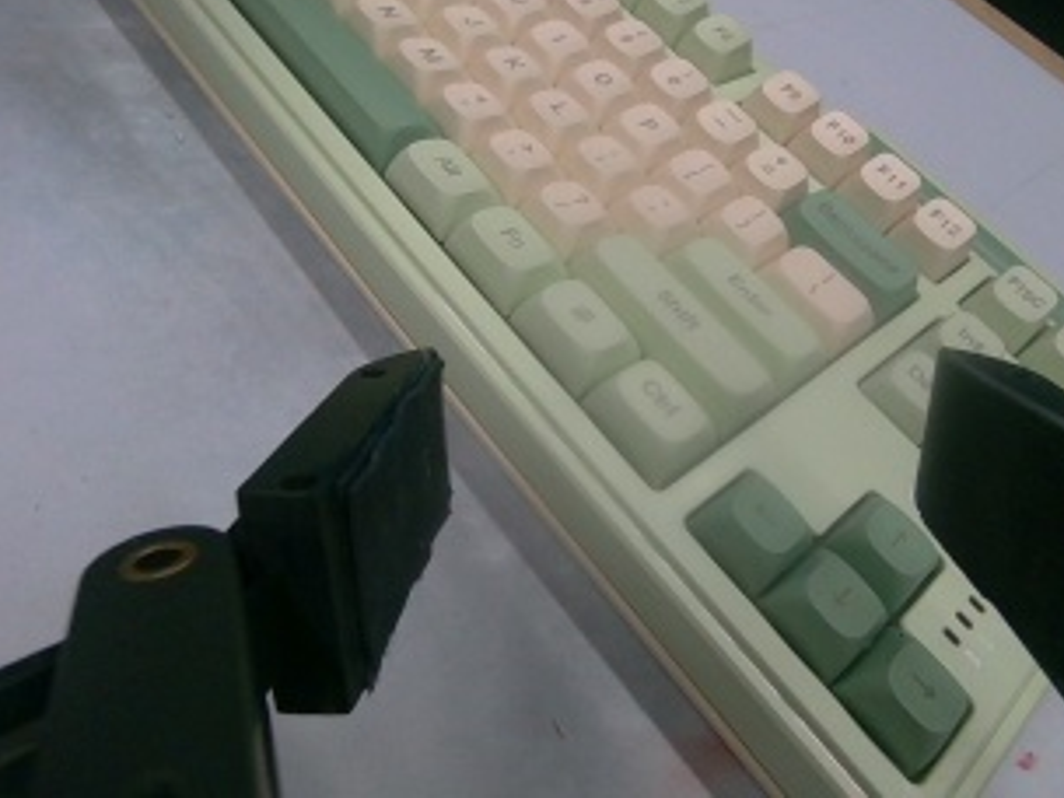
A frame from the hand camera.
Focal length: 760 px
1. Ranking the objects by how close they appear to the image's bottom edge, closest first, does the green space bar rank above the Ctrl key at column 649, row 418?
No.
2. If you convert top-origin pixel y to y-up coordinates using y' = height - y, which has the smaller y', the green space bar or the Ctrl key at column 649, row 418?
The Ctrl key.
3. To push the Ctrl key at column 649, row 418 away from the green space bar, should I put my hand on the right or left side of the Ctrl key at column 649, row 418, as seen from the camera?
Left.
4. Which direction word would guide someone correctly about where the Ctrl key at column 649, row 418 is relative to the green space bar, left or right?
Right.
